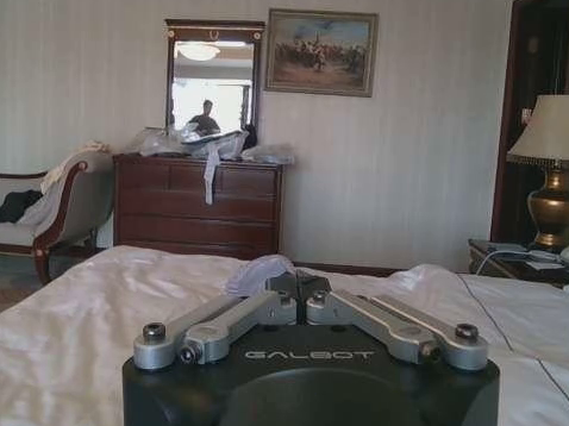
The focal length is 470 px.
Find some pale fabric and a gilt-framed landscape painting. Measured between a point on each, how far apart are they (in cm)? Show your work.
Pale fabric: at (26, 387), depth ≈ 82.3 cm
Gilt-framed landscape painting: at (321, 51), depth ≈ 350.8 cm
Difference across the image ≈ 155.5 cm
Depth difference = 350.8 - 82.3 = 268.5 cm
Total distance = √(difference across the image² + depth difference²) = √(155.5² + 268.5²) = 310.3 cm
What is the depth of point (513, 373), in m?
0.85
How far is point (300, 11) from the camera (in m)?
3.50
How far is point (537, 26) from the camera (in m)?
3.22
